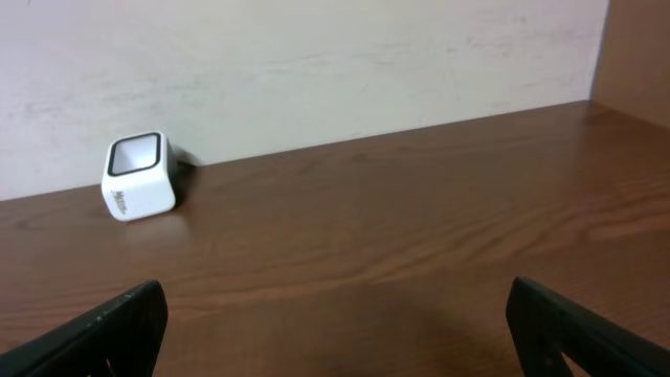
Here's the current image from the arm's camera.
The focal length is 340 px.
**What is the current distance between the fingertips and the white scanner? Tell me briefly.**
44.6cm, roughly.

